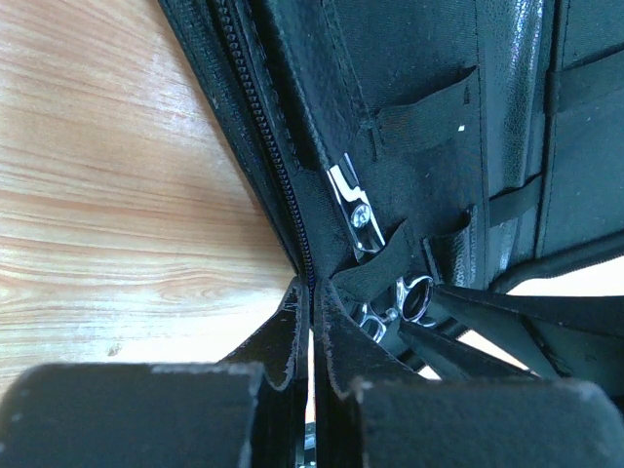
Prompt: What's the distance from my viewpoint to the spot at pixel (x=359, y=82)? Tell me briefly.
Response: About 13.0 cm.

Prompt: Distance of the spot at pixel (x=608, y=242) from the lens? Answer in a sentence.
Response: Its depth is about 24.6 cm.

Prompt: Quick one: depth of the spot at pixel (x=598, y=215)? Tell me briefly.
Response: Estimated at 23.6 cm.

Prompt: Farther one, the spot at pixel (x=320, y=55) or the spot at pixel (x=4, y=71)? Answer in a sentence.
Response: The farther one is the spot at pixel (x=320, y=55).

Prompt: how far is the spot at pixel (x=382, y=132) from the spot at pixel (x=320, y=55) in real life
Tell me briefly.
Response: Best guess: 3.8 cm.

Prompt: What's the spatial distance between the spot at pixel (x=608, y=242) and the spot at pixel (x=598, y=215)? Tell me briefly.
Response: Straight line: 2.2 cm.

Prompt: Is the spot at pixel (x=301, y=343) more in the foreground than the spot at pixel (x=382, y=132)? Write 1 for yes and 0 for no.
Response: 1

